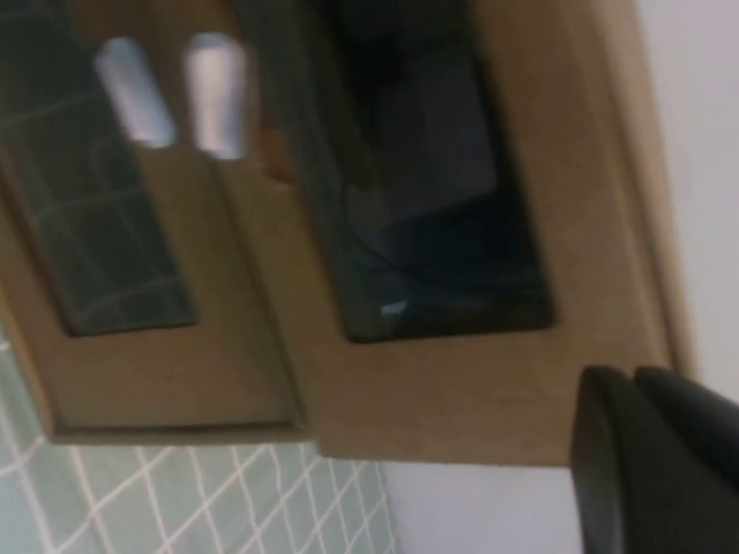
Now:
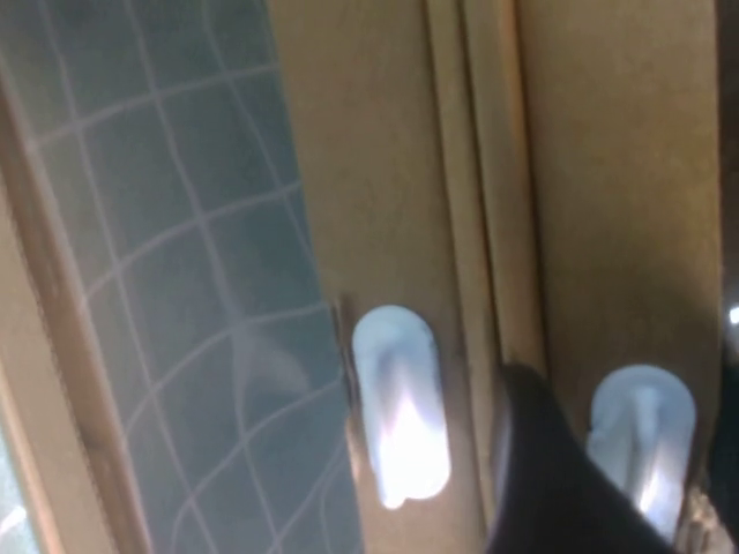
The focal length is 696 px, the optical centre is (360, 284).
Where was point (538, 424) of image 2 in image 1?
on the gripper
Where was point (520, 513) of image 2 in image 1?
on the gripper
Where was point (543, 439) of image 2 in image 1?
on the gripper
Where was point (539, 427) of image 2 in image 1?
on the gripper
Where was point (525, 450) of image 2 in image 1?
on the gripper
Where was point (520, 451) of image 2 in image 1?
on the gripper
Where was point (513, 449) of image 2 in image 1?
on the gripper
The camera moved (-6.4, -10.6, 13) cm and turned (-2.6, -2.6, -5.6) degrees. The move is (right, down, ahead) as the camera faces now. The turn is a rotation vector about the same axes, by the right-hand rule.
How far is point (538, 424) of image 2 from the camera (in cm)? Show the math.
Same point in image 1: it moves with the camera, so can't triangulate
Depth by eye: about 8.9 cm
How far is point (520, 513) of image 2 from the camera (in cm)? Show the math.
Same point in image 1: it moves with the camera, so can't triangulate
Depth by eye: about 6.5 cm
